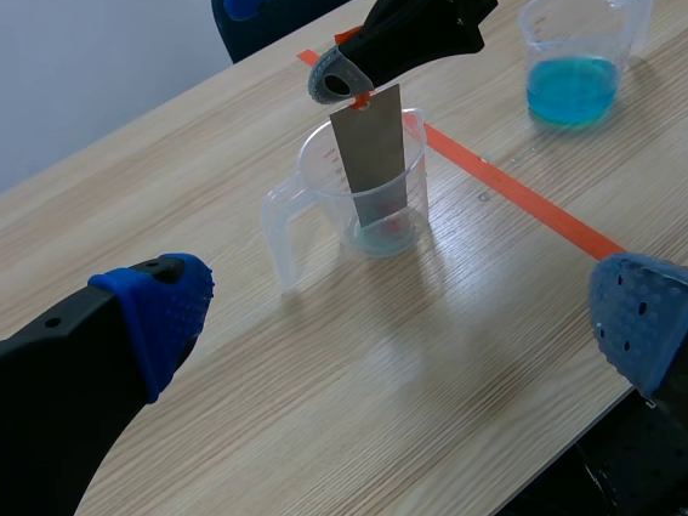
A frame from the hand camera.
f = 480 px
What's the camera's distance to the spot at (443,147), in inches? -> The depth is 17.6 in.
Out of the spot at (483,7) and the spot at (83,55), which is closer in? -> The nearer one is the spot at (483,7).
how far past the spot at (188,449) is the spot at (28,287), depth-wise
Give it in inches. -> It's 5.9 in deeper.
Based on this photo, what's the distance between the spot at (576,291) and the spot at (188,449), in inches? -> ~11.4 in
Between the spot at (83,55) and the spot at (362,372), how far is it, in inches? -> Somewhere around 38.7 in.
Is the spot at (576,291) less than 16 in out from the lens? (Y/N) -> Y
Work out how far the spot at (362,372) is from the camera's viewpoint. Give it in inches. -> Roughly 13.1 in.
